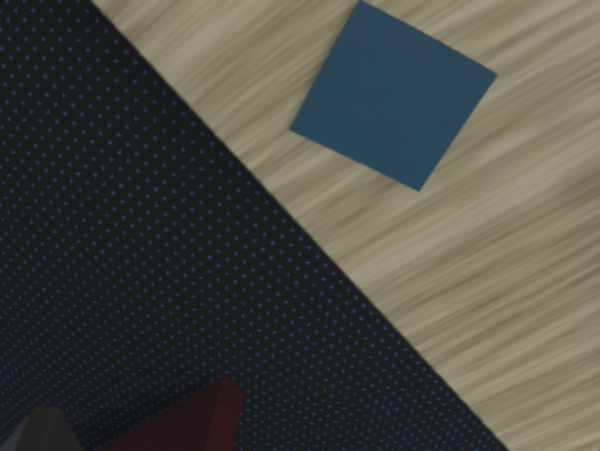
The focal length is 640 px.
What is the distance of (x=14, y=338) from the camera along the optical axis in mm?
1502

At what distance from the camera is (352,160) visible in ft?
0.959

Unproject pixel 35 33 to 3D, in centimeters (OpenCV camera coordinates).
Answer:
(-48.6, -35.8, 107.8)

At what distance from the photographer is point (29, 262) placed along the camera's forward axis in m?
1.364

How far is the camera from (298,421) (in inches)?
61.09

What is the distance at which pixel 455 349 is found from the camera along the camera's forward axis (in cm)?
34.7

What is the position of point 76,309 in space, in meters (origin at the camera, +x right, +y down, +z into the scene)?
(-0.523, 0.182, 1.425)

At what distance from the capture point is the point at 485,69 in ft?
0.846

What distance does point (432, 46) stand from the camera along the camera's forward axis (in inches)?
10.08

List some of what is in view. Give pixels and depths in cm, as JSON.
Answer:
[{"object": "tile", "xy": [390, 97], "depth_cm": 27.1}]

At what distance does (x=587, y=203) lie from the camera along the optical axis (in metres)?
0.288
